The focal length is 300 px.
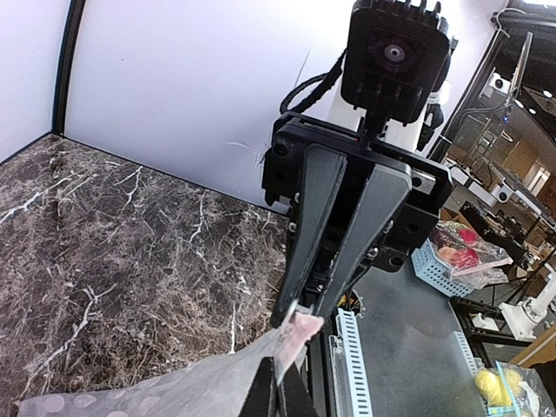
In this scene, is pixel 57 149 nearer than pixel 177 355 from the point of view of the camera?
No

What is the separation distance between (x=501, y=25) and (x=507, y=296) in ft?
9.651

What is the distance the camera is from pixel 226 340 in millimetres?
416

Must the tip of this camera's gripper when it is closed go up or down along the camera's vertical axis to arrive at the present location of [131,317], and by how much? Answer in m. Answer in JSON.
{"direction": "down", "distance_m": 0.101}

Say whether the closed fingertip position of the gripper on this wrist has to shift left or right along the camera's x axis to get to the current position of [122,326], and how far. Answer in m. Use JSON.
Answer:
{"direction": "left", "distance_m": 0.211}

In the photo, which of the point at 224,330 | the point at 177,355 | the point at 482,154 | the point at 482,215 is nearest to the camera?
the point at 177,355

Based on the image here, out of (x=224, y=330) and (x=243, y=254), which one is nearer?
(x=224, y=330)

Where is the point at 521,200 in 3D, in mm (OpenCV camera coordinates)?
(528, -21, 473)

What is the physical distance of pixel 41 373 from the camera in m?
0.251

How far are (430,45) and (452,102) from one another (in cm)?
72.8

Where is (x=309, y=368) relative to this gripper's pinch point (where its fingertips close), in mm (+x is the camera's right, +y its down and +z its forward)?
(59, 198, 333)

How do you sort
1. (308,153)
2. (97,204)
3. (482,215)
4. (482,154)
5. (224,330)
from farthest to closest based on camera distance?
(482,215) > (482,154) > (97,204) > (224,330) > (308,153)

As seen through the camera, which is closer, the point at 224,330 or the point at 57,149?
the point at 224,330

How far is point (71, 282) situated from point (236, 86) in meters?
0.536

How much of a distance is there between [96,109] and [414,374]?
3.230 ft

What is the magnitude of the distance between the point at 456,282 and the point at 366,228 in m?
0.779

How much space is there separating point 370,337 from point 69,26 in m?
1.006

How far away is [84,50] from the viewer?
598 mm

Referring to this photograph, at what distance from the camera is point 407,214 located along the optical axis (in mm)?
146

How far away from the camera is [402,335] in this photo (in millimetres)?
556

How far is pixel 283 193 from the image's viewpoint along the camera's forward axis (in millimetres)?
181

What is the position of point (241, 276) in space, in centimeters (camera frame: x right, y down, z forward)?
(-5.4, 12.2, 53.6)

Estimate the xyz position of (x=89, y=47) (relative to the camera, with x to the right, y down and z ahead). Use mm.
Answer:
(-468, -421, 594)

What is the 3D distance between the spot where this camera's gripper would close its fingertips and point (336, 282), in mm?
38

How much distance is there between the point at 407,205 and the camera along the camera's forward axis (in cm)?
14.4

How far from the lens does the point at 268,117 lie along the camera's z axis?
2.275 feet

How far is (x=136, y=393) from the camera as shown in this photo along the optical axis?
29.0 cm
